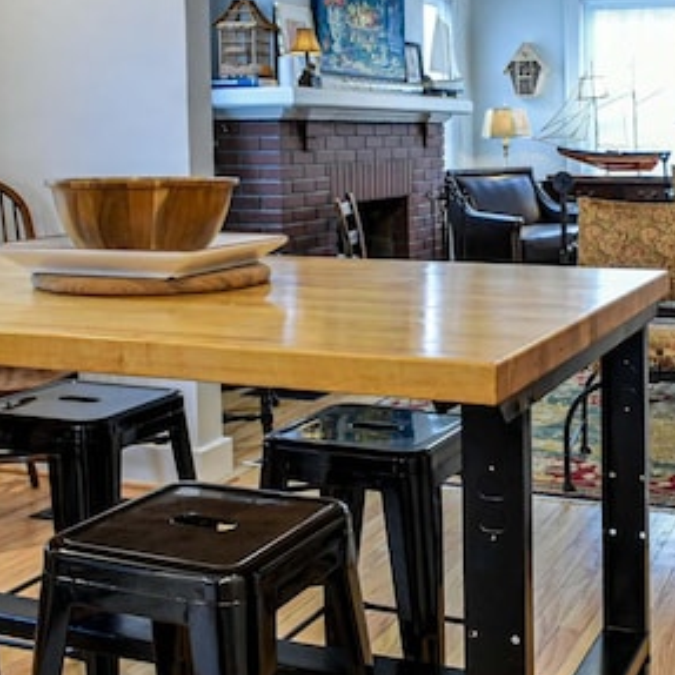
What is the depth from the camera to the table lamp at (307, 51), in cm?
558.6
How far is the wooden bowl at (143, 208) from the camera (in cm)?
161.4
